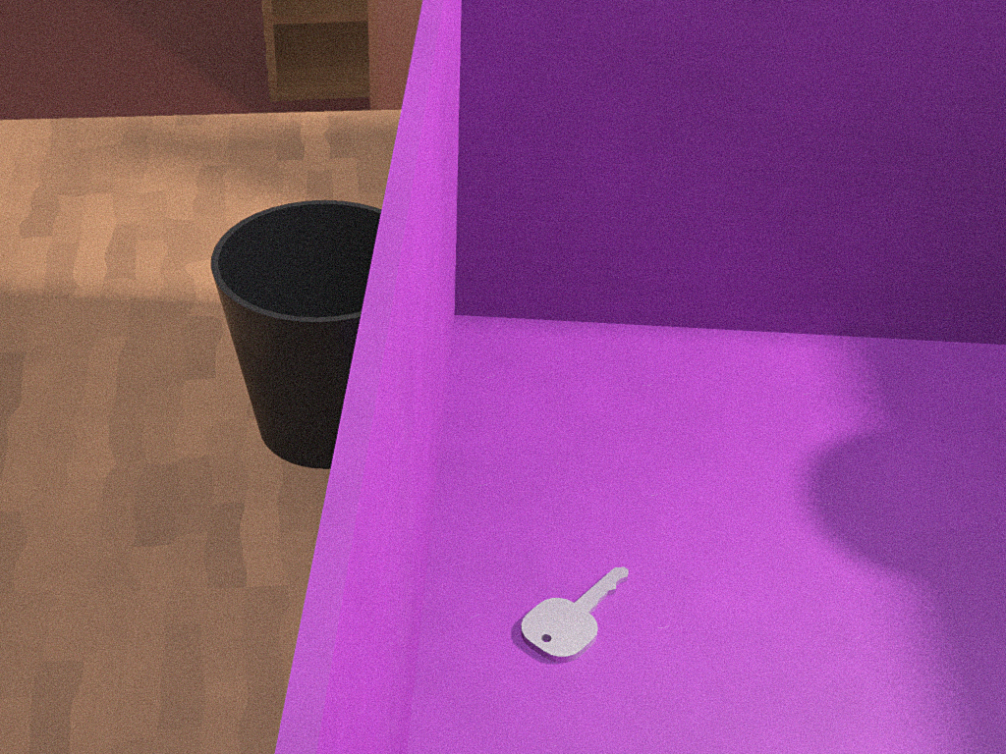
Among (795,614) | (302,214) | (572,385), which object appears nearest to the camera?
(795,614)

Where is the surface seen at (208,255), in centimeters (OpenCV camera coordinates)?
(-15.5, -6.4, 73.9)

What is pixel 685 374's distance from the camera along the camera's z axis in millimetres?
670

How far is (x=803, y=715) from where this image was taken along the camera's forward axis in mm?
515

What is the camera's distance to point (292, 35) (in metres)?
2.58

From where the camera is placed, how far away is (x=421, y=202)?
0.42 m

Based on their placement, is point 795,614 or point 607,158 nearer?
point 795,614

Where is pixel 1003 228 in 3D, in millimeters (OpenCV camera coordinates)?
(234, -70, 656)

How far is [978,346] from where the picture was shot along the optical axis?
27.42 inches

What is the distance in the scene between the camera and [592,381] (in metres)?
0.66

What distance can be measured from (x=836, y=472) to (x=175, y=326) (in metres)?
0.32

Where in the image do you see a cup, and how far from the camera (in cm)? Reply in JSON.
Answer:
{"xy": [290, 350], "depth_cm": 56.1}

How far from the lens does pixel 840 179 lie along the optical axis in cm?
64.3

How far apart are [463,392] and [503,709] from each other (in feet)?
0.60

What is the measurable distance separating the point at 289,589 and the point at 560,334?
204 mm

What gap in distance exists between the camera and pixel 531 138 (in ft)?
2.09

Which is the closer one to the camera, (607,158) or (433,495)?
(433,495)

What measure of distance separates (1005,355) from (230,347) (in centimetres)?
38.0
